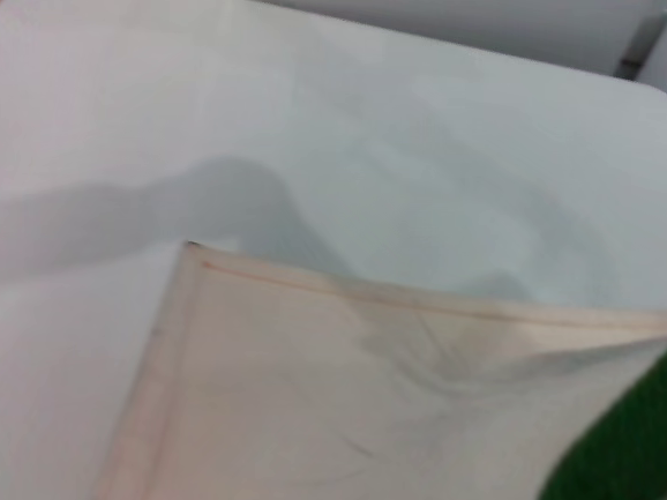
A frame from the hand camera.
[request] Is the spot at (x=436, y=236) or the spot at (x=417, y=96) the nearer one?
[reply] the spot at (x=436, y=236)
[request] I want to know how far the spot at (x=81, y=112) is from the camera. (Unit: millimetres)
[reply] approximately 421 mm
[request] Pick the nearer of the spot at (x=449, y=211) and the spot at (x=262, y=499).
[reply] the spot at (x=262, y=499)
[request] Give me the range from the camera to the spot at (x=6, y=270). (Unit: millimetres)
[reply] approximately 323 mm
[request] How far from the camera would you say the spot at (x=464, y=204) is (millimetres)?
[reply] approximately 441 mm
